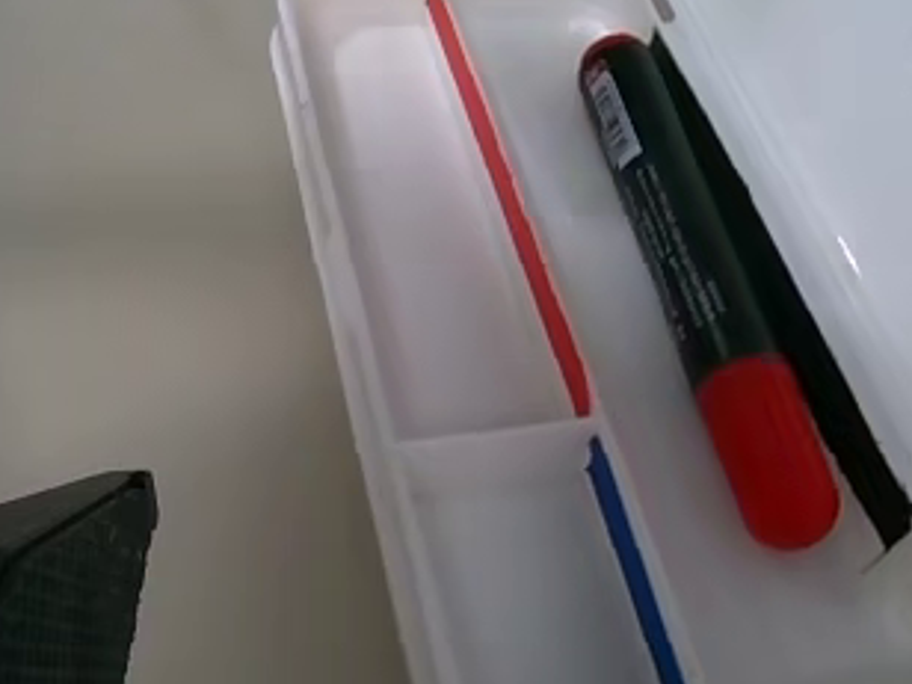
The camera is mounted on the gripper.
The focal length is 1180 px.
Width across the highlighter marker at (x=750, y=398), please. Use metres.
Answer: 0.016 meters
what is distance of the highlighter marker at (x=750, y=398) to the camera
Use metres.
Answer: 0.211 meters
